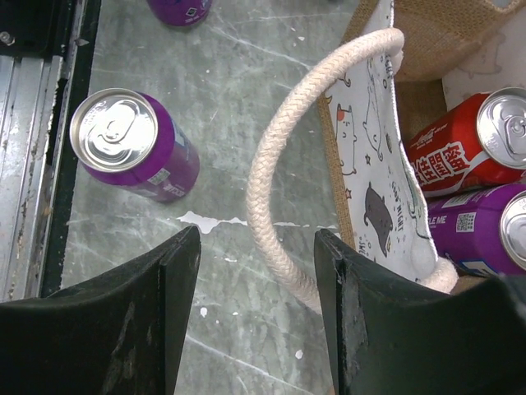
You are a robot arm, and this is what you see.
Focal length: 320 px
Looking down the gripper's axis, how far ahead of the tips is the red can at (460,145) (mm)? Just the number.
79
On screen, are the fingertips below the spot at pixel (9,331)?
no
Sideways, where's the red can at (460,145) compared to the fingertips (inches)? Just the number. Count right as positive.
+5.1
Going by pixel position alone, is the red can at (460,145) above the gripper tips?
yes
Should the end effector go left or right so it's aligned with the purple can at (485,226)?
right
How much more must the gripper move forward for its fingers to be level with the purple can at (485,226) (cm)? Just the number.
3.2
